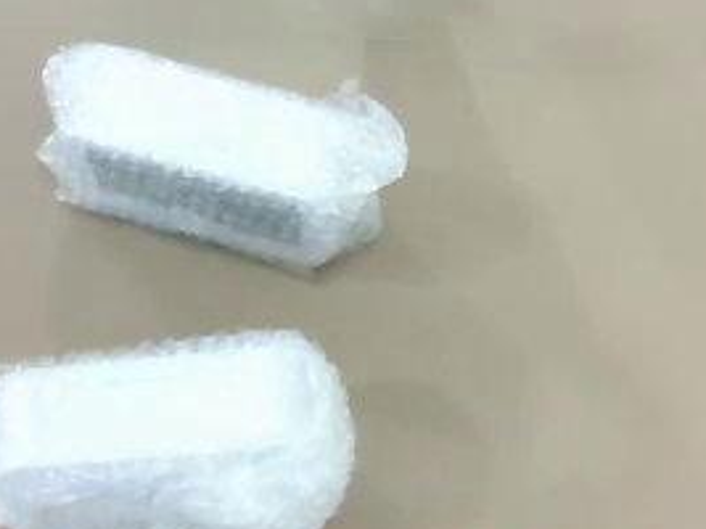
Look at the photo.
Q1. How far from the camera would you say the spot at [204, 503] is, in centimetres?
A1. 35.2 centimetres, roughly.

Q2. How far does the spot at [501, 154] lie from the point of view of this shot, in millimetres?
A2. Close to 524 millimetres.

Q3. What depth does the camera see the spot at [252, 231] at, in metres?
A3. The depth is 0.459 metres.

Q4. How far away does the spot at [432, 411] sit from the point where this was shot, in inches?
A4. About 18.0 inches.

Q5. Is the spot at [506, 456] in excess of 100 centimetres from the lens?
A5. No

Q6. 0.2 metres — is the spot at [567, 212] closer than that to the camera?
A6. No

